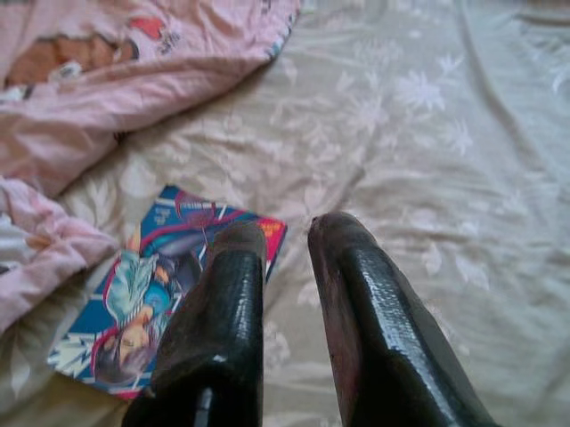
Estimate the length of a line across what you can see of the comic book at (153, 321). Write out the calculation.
True size ≈ 20.7 cm
Opposite edges: (106, 390), (234, 207)
Size in pixels = √((234 - 106)² + (390 - 207)²) = 223 px
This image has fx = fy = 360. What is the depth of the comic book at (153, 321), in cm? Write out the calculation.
Distance = focal length × true size / size in pixels = 360 × 20.7 / 223 = 33.4 cm
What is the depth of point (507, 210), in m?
0.41
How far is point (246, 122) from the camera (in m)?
0.49
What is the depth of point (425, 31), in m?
0.63
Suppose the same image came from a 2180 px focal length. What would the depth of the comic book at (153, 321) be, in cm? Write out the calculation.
Distance = focal length × true size / size in pixels = 2180 × 20.7 / 223 = 202.4 cm
